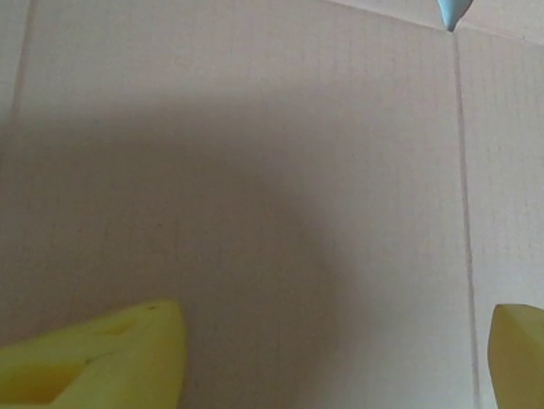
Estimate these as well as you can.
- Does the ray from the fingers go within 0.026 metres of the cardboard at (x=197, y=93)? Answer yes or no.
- no
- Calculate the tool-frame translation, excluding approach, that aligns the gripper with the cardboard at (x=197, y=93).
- left: 0.029 metres / up: 0.030 metres
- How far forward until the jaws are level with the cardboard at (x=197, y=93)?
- about 0.035 metres
